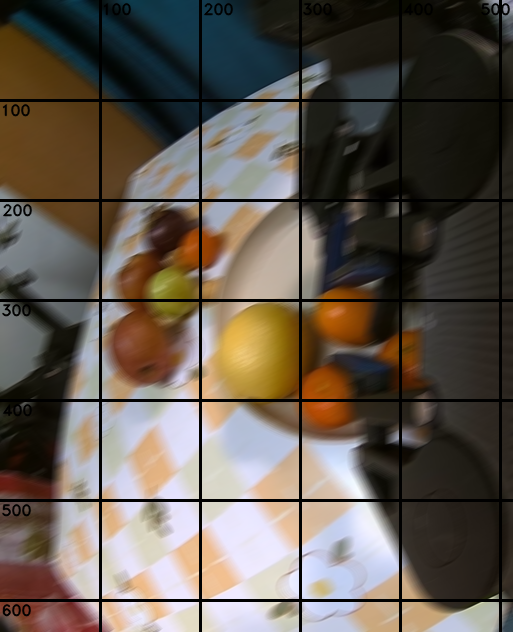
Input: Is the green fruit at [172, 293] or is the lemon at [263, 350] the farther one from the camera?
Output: the green fruit
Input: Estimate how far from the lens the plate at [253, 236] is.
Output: 24 cm
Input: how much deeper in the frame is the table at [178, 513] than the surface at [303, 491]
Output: 4 cm
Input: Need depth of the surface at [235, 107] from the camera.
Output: 46 cm
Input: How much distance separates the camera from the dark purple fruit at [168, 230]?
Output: 29 cm
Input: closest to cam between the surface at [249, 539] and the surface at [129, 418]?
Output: the surface at [249, 539]
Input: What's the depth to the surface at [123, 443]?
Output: 27 cm
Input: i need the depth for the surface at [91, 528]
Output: 25 cm
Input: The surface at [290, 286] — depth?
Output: 22 cm
